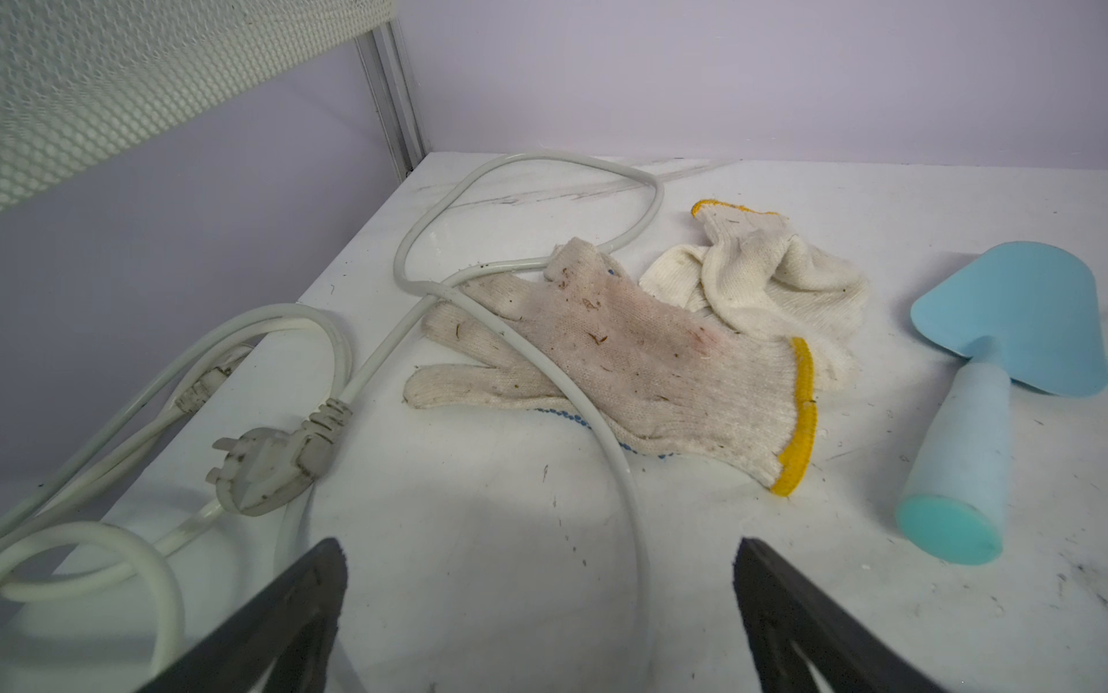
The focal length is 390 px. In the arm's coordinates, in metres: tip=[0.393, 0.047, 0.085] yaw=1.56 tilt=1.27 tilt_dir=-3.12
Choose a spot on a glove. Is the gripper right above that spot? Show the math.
Glove: at (779, 290)
Where the gripper would land: (559, 635)
Offset right in the image: about 0.138 m
Offset up in the image: about 0.153 m
Image right, in the arm's axes = (cos(yaw), sin(yaw)) = (cos(1.56), sin(1.56)) = (0.011, 1.000)
Image up, in the arm's axes = (-sin(yaw), cos(yaw)) = (-1.000, 0.011)
Move = offset right * image right + offset up * image up = 0.138 * (0.011, 1.000) + 0.153 * (-1.000, 0.011) = (-0.151, 0.140) m
Goal = tip + move = (0.393, 0.047) + (-0.151, 0.140) = (0.242, 0.187) m
Length of the move = sqrt((-0.151)^2 + 0.140^2) = 0.206 m
Lined up (within 0.02 m)? 0.206 >= 0.02, so no
